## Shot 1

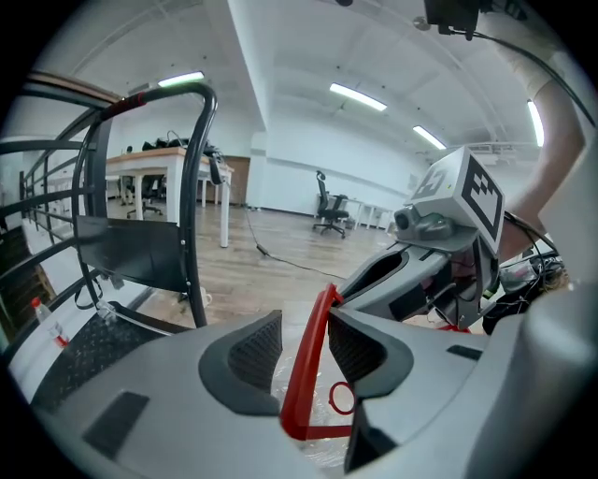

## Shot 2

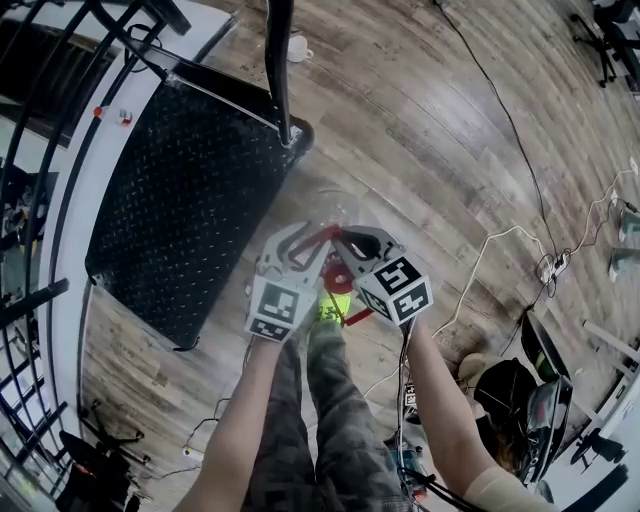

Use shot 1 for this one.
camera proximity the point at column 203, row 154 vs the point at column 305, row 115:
the point at column 203, row 154
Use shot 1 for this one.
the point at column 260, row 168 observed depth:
3.47 meters
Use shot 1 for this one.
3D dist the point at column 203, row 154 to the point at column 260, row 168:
3.22 meters
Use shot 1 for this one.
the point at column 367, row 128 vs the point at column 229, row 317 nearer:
the point at column 229, row 317
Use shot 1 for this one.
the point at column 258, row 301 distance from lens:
0.76 meters
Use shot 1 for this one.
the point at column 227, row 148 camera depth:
3.24 meters
